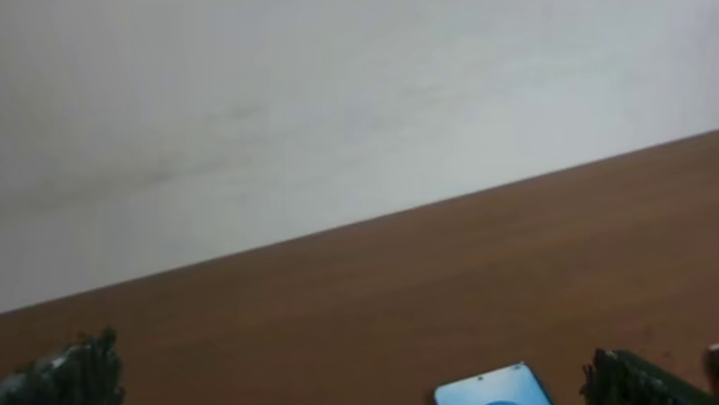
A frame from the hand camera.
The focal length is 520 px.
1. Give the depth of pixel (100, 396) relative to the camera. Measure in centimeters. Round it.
9 cm
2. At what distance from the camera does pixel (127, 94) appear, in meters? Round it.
0.54 m
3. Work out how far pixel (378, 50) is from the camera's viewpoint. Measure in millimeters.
552 mm
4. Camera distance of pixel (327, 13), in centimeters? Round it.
53 cm
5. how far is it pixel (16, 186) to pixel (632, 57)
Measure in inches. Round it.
28 in
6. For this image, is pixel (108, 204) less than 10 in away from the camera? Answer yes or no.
no
